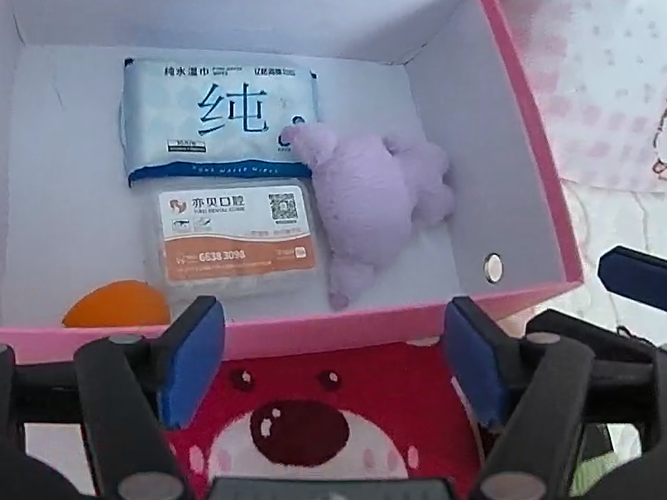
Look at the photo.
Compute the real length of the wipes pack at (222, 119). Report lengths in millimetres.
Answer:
Around 115 millimetres long.
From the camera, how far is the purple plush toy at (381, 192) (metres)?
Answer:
Close to 0.348 metres.
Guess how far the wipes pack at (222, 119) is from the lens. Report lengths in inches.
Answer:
14.0 inches, roughly.
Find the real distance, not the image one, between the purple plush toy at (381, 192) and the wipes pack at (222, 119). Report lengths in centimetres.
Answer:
Just about 10.1 centimetres.
